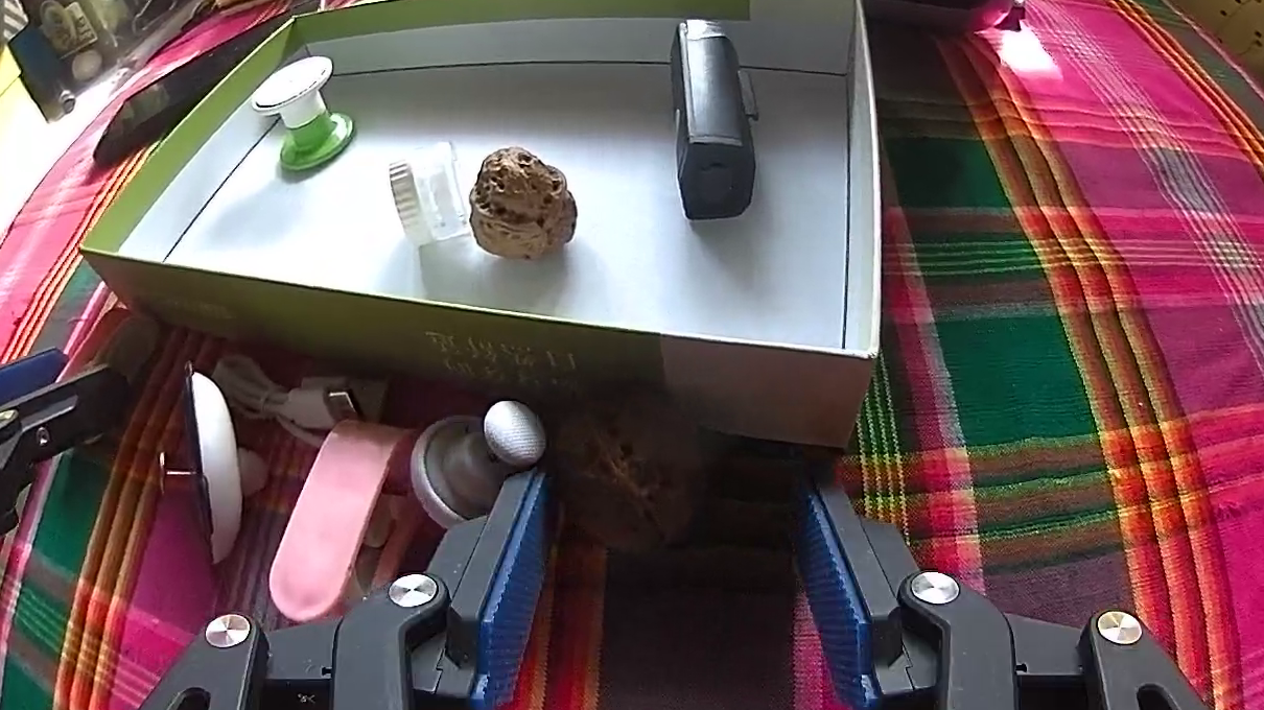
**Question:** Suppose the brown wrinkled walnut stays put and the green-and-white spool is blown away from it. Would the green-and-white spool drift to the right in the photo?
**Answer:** No

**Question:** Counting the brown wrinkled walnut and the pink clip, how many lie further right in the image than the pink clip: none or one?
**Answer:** One

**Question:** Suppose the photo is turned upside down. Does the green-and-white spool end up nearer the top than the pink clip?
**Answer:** No

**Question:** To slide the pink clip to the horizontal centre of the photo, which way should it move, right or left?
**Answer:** Right

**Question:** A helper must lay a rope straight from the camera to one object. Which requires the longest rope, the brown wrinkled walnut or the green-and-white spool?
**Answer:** The green-and-white spool

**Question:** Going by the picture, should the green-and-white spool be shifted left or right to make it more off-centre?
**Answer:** Left

